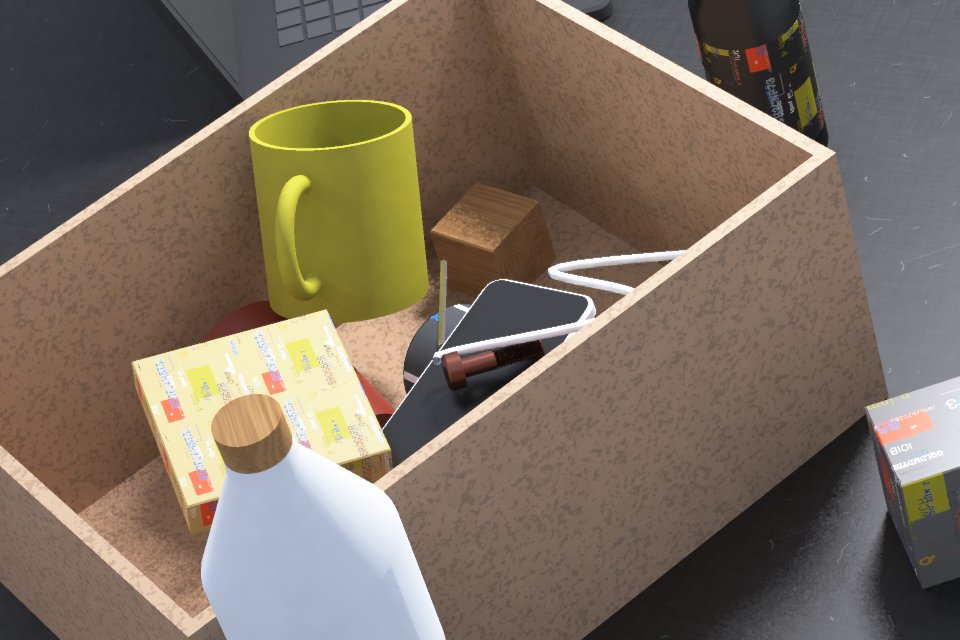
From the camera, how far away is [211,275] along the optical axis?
164.7cm

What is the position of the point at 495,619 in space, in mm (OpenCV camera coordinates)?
(8, 146, 1459)

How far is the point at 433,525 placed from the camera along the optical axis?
1.403m

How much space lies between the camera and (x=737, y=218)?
145.0 cm

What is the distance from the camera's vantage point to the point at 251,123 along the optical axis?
1.618m

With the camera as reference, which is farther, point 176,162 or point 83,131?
point 83,131

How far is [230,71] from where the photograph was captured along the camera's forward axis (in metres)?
1.888

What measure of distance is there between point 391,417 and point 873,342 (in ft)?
0.834

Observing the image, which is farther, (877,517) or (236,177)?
(236,177)

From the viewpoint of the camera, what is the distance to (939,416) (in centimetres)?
145.4

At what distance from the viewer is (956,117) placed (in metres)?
1.729

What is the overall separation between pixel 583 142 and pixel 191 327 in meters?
0.242

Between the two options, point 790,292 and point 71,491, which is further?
point 71,491

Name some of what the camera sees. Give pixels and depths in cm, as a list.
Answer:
- mug (340, 209): 156.6 cm

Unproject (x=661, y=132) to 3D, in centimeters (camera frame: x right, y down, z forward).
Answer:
(9.6, -10.0, 159.2)

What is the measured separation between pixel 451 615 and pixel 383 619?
0.617 ft

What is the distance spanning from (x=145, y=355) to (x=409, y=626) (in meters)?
0.418

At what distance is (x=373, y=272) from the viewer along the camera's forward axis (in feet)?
5.192
